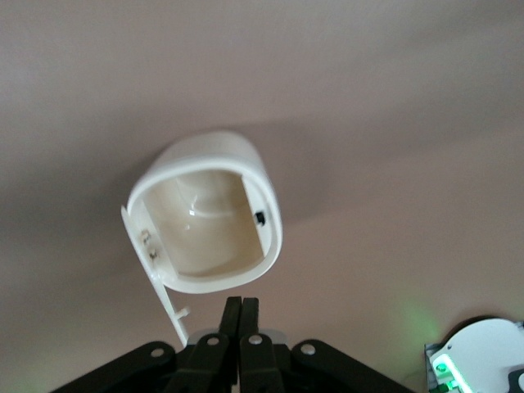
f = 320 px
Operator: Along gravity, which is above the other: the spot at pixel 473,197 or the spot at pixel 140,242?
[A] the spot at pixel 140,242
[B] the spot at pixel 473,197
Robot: A
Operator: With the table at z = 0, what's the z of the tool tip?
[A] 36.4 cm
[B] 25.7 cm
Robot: B
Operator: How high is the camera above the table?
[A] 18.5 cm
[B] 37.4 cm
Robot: B
